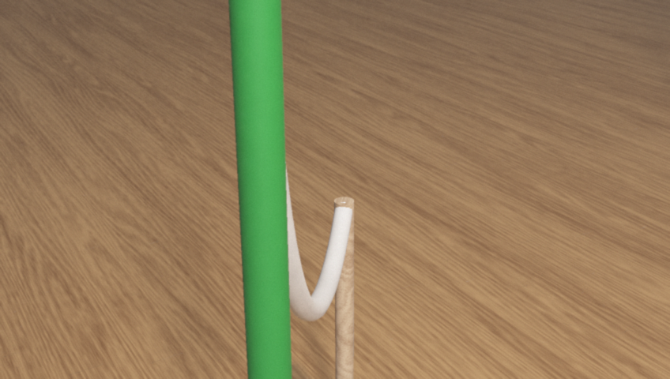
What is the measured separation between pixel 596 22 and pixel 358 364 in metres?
1.352

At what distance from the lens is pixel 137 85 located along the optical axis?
4.984ft

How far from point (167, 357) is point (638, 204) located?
1.903ft

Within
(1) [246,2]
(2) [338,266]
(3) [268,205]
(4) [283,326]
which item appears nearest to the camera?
(1) [246,2]

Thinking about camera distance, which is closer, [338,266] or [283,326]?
[283,326]

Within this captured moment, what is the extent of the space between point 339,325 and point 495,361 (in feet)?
0.621

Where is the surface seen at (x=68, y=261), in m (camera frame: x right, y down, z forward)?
(-0.270, 0.073, 0.944)

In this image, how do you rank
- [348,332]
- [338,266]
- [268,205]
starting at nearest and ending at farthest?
[268,205], [338,266], [348,332]

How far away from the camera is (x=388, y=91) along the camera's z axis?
1481 millimetres

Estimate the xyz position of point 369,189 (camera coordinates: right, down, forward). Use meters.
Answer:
(0.041, 0.000, 1.113)

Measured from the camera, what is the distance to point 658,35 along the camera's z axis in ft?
5.951

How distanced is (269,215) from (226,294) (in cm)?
53.9

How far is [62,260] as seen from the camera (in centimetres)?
94.7

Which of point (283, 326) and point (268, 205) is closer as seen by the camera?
point (268, 205)

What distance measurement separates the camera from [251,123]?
1.115ft

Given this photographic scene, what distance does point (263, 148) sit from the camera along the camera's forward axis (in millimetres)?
344

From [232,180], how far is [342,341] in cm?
52.3

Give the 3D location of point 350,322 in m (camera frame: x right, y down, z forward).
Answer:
(0.011, 0.092, 0.644)

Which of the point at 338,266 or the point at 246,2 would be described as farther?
the point at 338,266

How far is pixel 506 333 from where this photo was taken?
0.812 m

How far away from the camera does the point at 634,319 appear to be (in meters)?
0.833

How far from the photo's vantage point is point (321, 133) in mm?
1296

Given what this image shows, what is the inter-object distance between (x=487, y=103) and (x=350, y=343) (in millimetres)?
833
